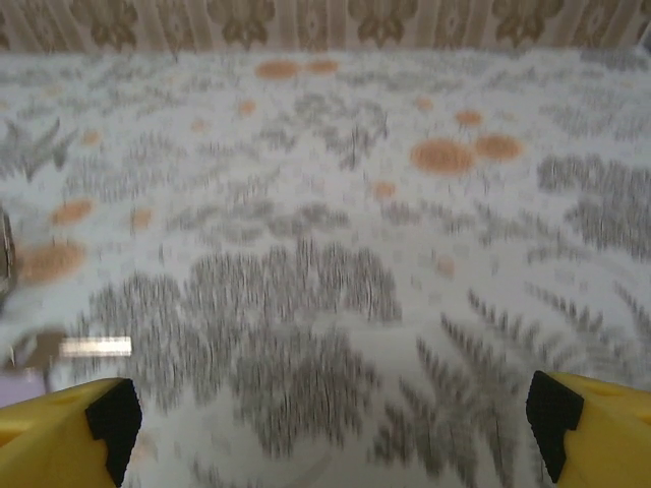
* **gripper tip distance to the lilac tag at (18, 386) (centimeters):** 15.4
